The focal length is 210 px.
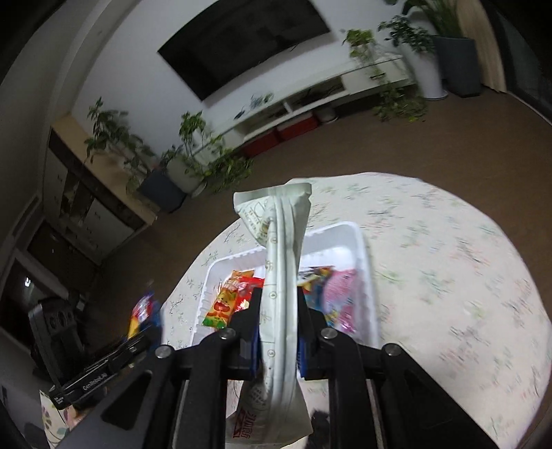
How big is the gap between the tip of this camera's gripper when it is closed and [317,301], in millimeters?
125

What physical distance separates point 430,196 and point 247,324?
0.30m

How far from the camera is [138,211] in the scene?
2.41 meters

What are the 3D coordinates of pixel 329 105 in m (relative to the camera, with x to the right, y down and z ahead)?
(0.439, -1.108, 1.464)

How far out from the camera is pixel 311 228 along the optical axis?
1.117 feet

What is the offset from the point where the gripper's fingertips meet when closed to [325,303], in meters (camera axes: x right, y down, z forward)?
(0.055, 0.037, 0.101)

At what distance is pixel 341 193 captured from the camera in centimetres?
34.8

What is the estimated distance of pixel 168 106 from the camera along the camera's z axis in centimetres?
156.9

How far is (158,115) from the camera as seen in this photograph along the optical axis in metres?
1.62

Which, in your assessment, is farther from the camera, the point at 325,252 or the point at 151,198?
the point at 151,198

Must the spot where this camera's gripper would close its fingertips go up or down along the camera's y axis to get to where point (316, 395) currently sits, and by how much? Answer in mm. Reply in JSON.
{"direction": "down", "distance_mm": 134}

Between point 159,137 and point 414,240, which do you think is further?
point 159,137

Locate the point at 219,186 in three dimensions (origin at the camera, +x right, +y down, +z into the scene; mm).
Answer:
(-563, -519, 1983)

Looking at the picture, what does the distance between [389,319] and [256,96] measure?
1.98m

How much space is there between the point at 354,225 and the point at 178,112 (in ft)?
6.98

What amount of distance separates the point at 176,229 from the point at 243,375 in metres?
2.18

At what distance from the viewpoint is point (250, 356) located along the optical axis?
0.07m

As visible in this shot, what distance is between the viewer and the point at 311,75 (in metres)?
1.39

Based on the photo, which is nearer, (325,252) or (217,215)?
(325,252)

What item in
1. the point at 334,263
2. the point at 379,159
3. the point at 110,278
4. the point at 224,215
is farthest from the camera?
the point at 110,278

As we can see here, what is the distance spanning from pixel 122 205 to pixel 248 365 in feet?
10.53

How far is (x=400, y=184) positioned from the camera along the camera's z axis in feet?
0.94

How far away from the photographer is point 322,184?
0.39 meters

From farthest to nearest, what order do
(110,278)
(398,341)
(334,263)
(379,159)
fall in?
(110,278) > (379,159) > (334,263) > (398,341)

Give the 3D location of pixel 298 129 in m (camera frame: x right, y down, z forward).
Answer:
(0.188, -0.965, 1.665)

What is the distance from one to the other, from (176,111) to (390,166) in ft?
6.31

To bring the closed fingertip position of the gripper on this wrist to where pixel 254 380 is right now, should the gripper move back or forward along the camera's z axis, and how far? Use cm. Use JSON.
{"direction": "back", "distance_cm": 5.8}
